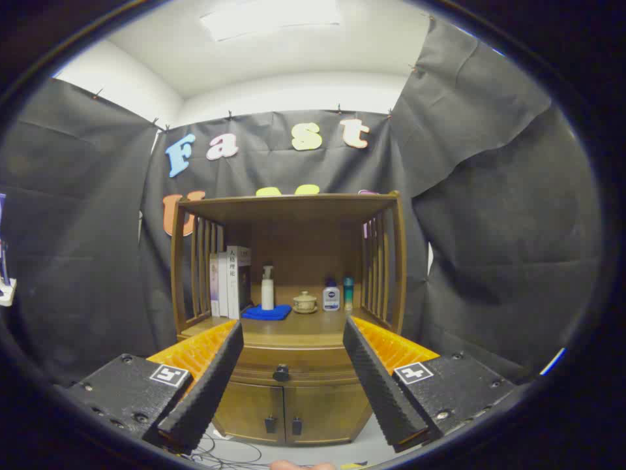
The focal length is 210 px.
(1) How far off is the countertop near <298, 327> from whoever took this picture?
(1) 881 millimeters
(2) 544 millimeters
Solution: (2) 544 millimeters
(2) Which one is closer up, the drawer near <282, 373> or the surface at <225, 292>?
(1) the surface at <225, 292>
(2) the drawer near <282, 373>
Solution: (2) the drawer near <282, 373>
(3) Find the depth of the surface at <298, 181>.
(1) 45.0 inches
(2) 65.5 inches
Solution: (1) 45.0 inches
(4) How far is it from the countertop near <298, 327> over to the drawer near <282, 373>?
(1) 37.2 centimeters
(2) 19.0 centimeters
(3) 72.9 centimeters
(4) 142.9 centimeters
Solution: (2) 19.0 centimeters
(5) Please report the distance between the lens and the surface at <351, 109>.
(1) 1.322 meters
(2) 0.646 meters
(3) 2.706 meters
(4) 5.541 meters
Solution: (1) 1.322 meters
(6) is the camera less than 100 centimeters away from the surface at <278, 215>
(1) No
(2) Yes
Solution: (2) Yes
